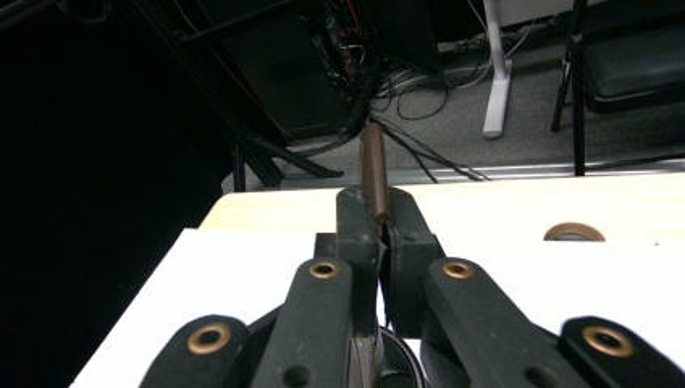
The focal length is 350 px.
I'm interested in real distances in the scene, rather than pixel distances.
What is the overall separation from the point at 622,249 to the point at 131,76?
145.8cm

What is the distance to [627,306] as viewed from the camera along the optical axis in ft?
0.84

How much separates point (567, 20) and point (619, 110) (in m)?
1.19

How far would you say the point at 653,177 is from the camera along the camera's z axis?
13.26 inches

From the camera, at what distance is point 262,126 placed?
1.59 m

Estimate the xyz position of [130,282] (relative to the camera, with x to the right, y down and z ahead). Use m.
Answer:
(-0.741, 0.310, 1.222)

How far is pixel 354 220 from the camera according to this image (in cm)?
8.9

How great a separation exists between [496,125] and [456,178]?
0.871 feet

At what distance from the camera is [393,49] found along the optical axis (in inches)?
72.37

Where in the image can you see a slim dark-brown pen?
[372, 170]

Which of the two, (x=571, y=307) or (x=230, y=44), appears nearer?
(x=571, y=307)

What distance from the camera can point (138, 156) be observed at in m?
1.27

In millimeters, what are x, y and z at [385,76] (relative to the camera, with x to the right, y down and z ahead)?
(247, -664, 1999)

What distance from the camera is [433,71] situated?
1.64m

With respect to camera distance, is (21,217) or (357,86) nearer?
(21,217)

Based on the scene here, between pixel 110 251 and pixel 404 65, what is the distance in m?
1.56

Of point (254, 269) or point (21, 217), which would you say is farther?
point (21, 217)

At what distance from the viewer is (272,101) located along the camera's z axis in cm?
162.6
